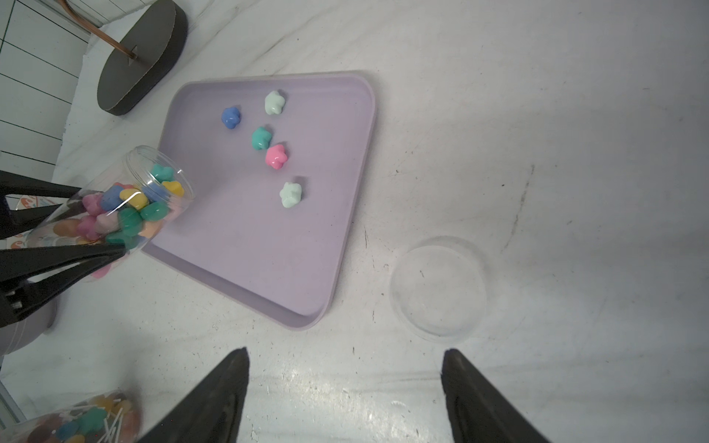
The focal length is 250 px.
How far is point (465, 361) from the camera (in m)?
0.085
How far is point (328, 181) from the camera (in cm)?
23.5
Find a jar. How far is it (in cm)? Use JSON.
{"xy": [139, 194], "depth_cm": 22.0}
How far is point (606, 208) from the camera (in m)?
0.153
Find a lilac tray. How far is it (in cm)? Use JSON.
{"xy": [262, 251], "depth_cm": 25.5}
